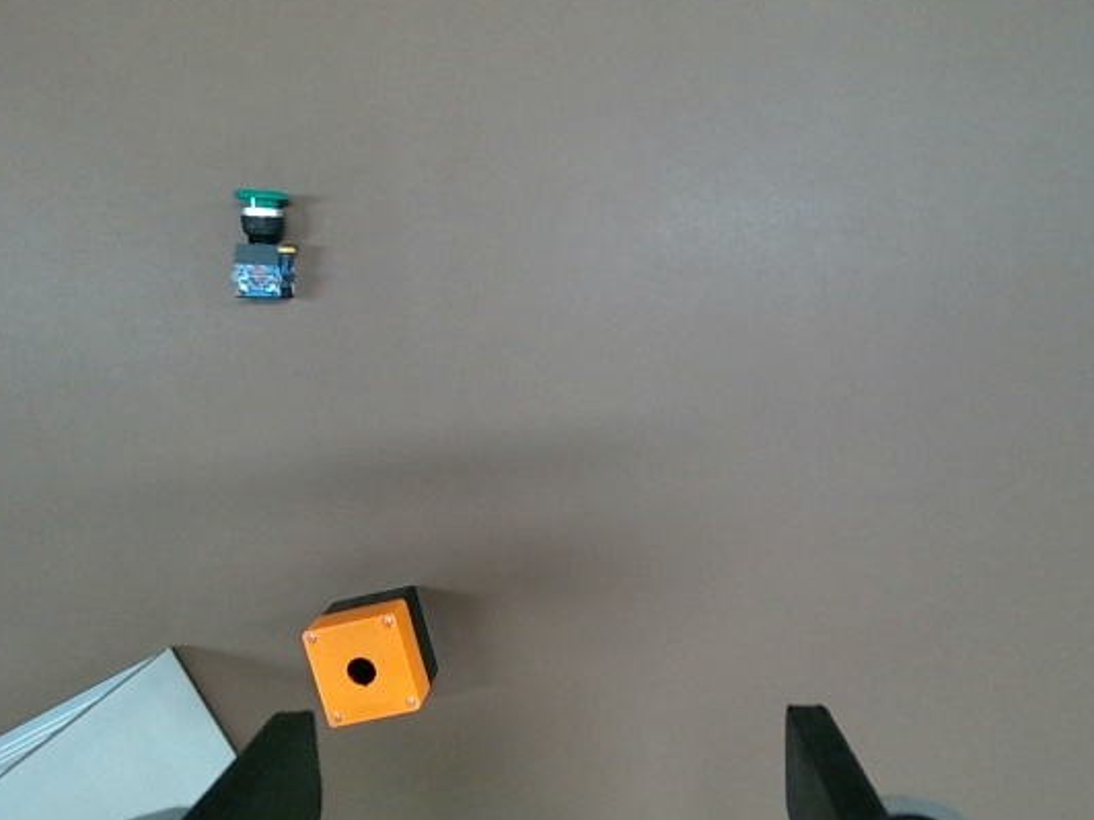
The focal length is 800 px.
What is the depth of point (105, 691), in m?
0.617
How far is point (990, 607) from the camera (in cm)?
63.2
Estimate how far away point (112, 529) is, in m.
0.640
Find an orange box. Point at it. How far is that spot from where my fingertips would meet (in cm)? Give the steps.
Where the fingertips would meet: at (553, 722), depth ≈ 16.4 cm
Orange box: at (369, 646), depth ≈ 58.4 cm
Forward = object depth - fingertip depth = 58.4 - 16.4 = 42.0 cm
Right of the fingertips ≈ -16.3 cm
Down from the fingertips ≈ 9.8 cm
Total distance = √(forward² + right² + down²) = √(42.0² + (-16.3)² + 9.8²) = 46.1 cm
